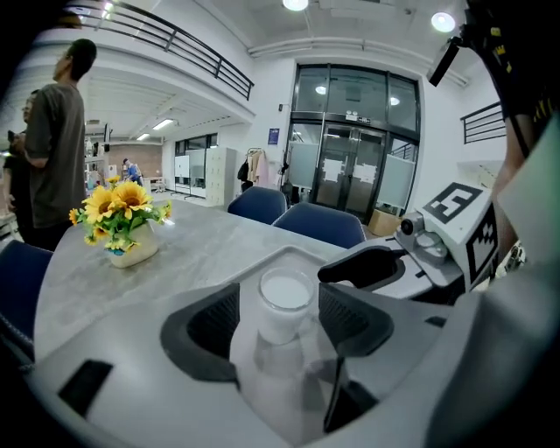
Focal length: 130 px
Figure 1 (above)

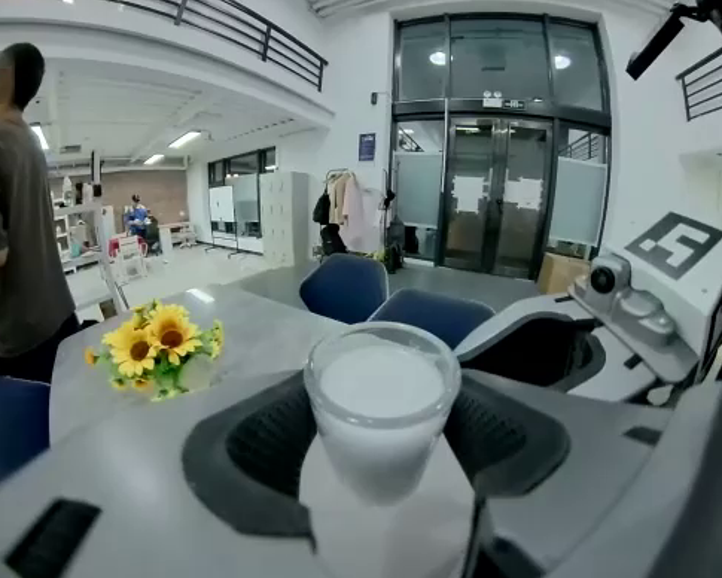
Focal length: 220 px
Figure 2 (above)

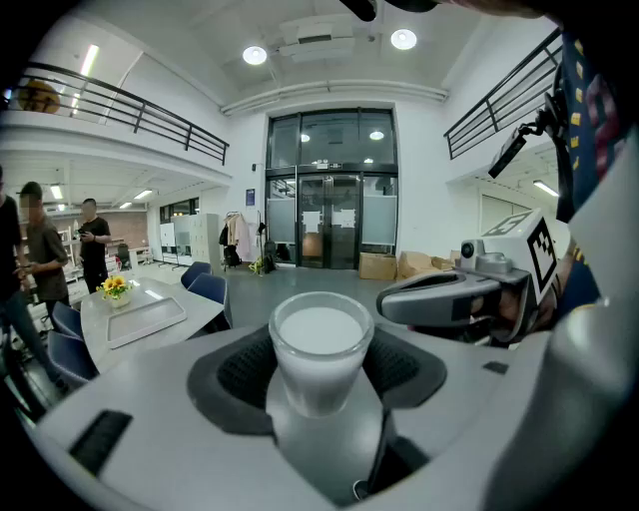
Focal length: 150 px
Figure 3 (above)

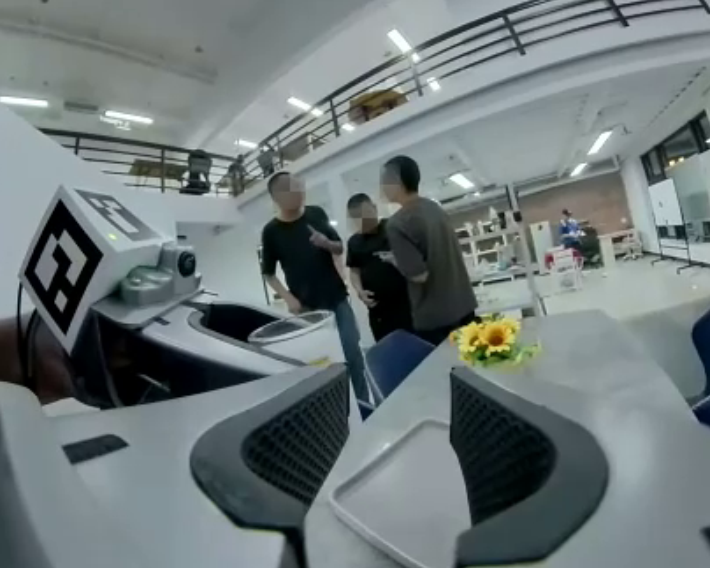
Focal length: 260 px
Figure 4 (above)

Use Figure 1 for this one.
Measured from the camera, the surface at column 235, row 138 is 363 cm away.
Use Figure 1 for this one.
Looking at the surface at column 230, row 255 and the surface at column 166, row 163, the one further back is the surface at column 166, row 163.
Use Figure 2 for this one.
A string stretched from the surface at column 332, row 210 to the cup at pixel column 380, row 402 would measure 348 cm.
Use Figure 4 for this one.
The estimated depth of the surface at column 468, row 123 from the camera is 229 cm.
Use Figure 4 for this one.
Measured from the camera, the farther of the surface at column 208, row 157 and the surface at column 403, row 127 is the surface at column 208, row 157.
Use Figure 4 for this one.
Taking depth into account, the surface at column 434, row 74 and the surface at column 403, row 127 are 94 cm apart.
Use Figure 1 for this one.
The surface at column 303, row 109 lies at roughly 309 cm from the camera.
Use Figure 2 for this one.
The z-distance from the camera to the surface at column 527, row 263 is 300 cm.
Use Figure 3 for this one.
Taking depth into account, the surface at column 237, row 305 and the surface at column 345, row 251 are 282 cm apart.
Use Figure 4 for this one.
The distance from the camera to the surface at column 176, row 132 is 574 cm.
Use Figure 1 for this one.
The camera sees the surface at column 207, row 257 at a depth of 28 cm.
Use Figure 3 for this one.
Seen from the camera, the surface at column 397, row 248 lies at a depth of 352 cm.
